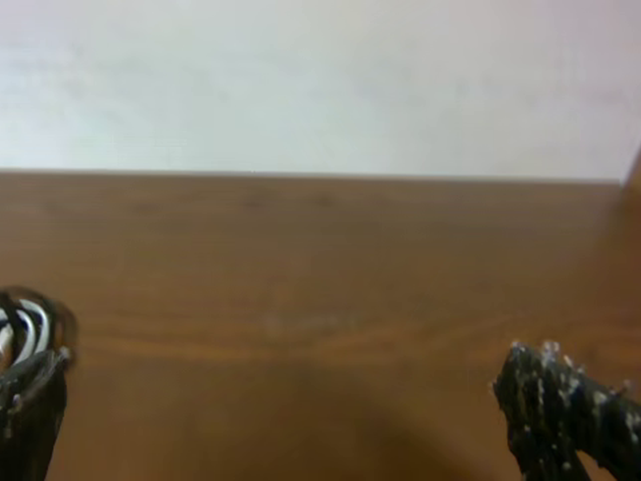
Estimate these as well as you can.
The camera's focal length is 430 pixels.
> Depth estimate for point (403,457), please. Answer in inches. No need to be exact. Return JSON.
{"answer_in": 11}
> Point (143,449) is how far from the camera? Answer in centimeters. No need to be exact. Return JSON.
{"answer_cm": 25}
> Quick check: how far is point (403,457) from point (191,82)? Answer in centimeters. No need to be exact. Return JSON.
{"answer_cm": 48}
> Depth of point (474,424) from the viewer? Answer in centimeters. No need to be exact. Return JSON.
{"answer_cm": 30}
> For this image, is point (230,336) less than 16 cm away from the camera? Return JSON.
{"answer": false}
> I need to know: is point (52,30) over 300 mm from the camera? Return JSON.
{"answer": true}
